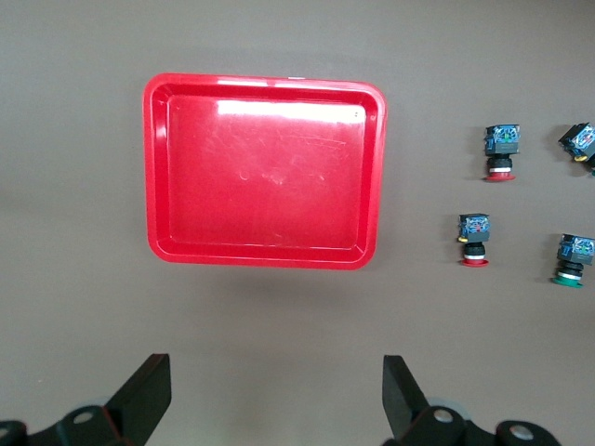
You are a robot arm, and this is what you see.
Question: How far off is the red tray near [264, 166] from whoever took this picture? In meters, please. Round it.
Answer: 0.53 m.

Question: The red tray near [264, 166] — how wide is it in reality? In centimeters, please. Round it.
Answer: 33 cm.

